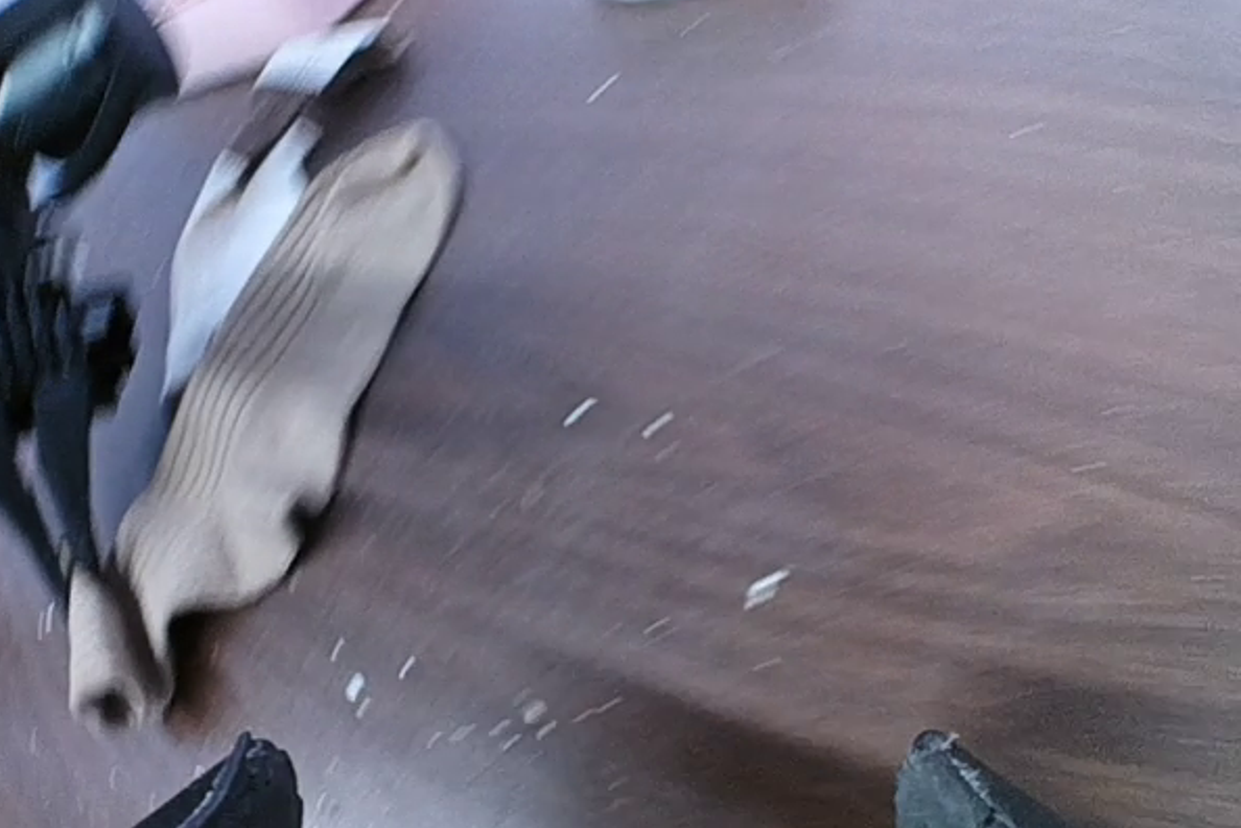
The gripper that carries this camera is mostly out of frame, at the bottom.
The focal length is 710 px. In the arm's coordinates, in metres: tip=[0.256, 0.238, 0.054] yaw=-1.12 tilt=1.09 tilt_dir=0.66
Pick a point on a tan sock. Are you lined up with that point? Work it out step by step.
Tan sock: pixel (207, 540)
Spot straight below the gripper: (674, 807)
Error right in the picture ≈ -0.151 m
Error up in the picture ≈ 0.081 m
Picture right, in the arm's axes = (cos(yaw), sin(yaw)) = (cos(-1.12), sin(-1.12)) = (0.436, -0.900)
Picture up, in the arm's axes = (-sin(yaw), cos(yaw)) = (0.900, 0.436)
Move = error right × picture right + error up × picture up = -0.151 × (0.436, -0.900) + 0.081 × (0.900, 0.436) = (0.007, 0.171) m
Goal = tip + move = (0.256, 0.238) + (0.007, 0.171) = (0.263, 0.409) m
Distance to move = √(0.007² + 0.171²) = 0.171 m
Lined up (within 0.02 m)? 0.171 ≥ 0.02, so no
